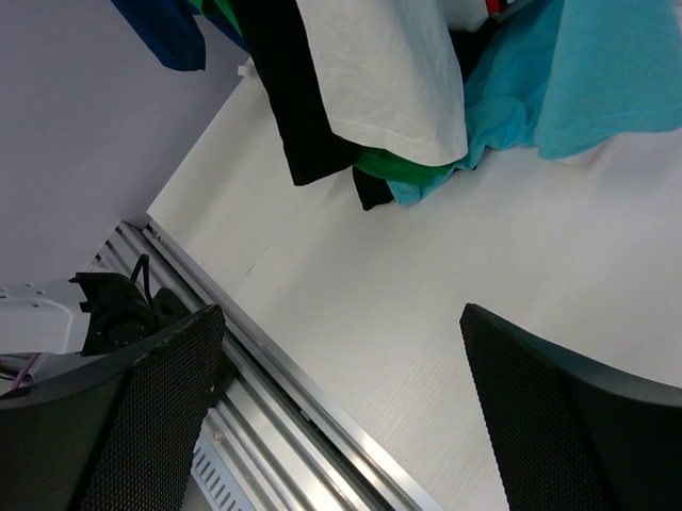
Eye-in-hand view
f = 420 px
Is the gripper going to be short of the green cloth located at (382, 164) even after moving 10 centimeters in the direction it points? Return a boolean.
True
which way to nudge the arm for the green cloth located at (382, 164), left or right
Right.
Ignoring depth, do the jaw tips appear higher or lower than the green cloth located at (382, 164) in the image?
Lower.
